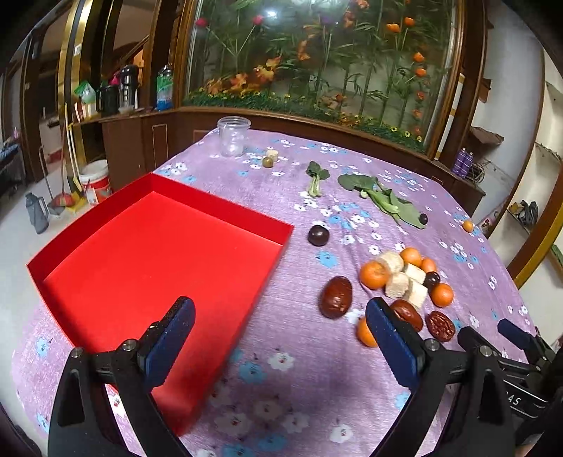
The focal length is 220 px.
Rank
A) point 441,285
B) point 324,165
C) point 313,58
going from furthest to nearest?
point 313,58, point 324,165, point 441,285

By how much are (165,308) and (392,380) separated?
0.224 m

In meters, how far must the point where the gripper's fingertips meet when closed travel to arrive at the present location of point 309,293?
0.101

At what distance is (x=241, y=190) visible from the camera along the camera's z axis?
0.363 m

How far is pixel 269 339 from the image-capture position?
17.7 cm

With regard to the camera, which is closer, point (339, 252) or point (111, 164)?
point (339, 252)

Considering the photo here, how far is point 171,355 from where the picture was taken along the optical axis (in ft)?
0.255

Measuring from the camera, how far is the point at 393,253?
249 millimetres

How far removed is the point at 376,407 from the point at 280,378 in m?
0.092

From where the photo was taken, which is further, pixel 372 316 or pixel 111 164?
pixel 111 164

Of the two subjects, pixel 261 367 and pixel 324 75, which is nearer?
pixel 261 367

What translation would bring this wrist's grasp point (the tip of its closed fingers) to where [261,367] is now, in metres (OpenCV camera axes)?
(-0.015, 0.073, 0.024)

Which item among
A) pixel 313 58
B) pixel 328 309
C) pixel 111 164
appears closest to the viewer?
pixel 328 309

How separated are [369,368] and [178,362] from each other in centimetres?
16.7

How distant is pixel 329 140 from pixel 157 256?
1.280 meters

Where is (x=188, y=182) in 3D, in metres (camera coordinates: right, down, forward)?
(-0.168, -0.099, 0.358)

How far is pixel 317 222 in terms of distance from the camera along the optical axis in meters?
0.321

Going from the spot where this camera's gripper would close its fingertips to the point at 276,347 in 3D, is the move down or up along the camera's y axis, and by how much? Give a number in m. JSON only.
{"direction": "down", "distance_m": 0.062}

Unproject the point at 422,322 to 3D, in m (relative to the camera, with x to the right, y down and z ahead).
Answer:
(0.157, 0.095, 0.189)

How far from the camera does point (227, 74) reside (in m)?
1.054

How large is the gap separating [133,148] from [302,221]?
1.456 metres

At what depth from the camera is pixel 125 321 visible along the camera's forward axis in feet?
0.487

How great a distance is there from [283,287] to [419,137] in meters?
1.578

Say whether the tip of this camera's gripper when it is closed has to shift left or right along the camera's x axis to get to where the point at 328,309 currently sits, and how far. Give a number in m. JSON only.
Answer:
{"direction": "right", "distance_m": 0.044}

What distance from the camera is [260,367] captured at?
155 millimetres

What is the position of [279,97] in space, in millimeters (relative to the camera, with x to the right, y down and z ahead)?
(-11, -884, 1173)

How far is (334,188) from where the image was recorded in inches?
16.76
